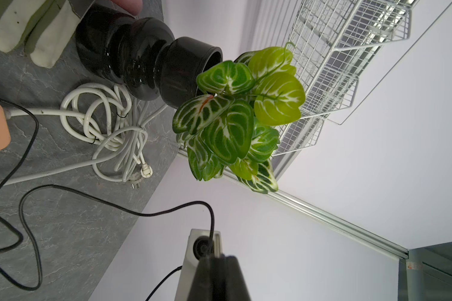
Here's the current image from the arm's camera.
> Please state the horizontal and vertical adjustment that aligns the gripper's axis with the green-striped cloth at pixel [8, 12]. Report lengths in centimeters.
left by 18.8 cm, then up by 11.2 cm
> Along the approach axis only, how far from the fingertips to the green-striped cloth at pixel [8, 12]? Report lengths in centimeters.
15.9 cm
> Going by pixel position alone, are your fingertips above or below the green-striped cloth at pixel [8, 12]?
below
